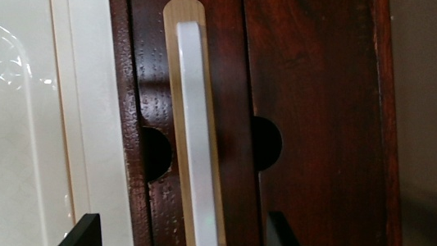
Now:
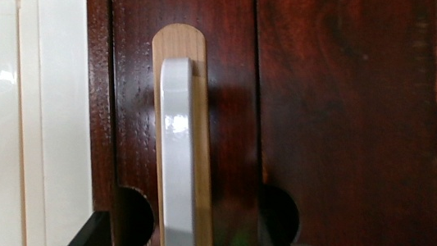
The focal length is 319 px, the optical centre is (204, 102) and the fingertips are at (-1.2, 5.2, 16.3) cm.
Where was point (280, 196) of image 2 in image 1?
[267, 124]
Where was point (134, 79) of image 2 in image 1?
[150, 42]
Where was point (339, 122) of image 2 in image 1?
[306, 67]
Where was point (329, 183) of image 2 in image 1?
[301, 112]
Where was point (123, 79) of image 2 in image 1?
[141, 42]
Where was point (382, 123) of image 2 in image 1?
[337, 66]
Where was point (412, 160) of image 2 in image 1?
[359, 92]
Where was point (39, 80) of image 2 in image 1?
[72, 46]
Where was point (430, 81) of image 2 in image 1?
[369, 34]
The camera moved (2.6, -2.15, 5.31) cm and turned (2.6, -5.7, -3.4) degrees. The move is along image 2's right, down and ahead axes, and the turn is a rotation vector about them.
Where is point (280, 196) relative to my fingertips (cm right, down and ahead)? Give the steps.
Same point in image 1: (267, 124)
Lens distortion: small
Without the rotation = (267, 124) rotated by (-2.6, 5.7, 3.4) degrees = (299, 144)
Disparity in y = 144 - 196 = -52 px
Pixels from centre = 144 - 102 = 42 px
Depth = (focal length · move down - pixels from centre · move ahead) / disparity = (319 · (-2.15) - 42 · 5.31) / (-52) = (-685.85 - 223.02) / (-52) = -908.87 / (-52) = 17.5 cm
Right of the camera = (x - centre x) · depth / focal length = (280 - 204) · 17.5 / 319 = 4.2 cm
Down from the camera = (y - centre y) · depth / focal length = (196 - 102) · 17.5 / 319 = 5.2 cm
From the fingertips = (right, down, depth) - fingertips = (4.2, 5.2, 17.5) - (-1.2, 5.2, 16.3) = (5.4, 0.0, 1.2) cm
If I closed now, would that point be between the fingertips? no
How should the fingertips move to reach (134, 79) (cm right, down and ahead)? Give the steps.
Same point in image 1: (150, 42)
Lens distortion: small
Without the rotation = (150, 42) rotated by (-2.6, 5.7, 3.4) degrees = (186, 55)
Disparity in x = 186 - 134 = 52 px
Pixels from centre = 186 - 204 = -18 px
Depth = (focal length · move right - pixels from centre · move ahead) / disparity = (319 · 2.6 - (-18) · 5.31) / 52 = (829.4 - (-95.58)) / 52 = 924.98 / 52 = 17.8 cm
Right of the camera = (x - centre x) · depth / focal length = (134 - 204) · 17.8 / 319 = -3.9 cm
Down from the camera = (y - centre y) · depth / focal length = (79 - 102) · 17.8 / 319 = -1.3 cm
From the fingertips = (right, down, depth) - fingertips = (-3.9, -1.3, 17.8) - (-1.2, 5.2, 16.3) = (-2.7, -6.5, 1.5) cm
If I closed now, would that point be between the fingertips? no
